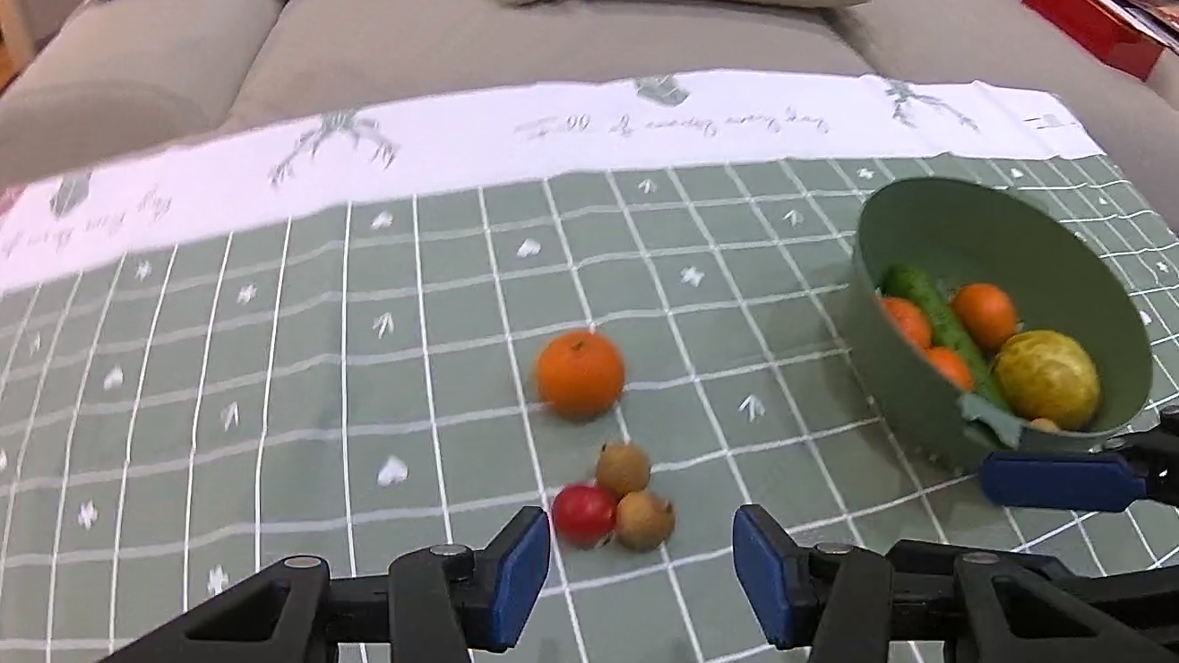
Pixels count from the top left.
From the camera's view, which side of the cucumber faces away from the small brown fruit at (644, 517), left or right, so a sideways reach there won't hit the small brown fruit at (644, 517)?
right
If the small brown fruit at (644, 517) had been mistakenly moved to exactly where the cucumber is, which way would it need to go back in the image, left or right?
left
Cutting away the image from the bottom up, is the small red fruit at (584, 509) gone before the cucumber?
yes
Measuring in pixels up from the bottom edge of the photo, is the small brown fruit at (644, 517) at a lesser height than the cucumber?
yes
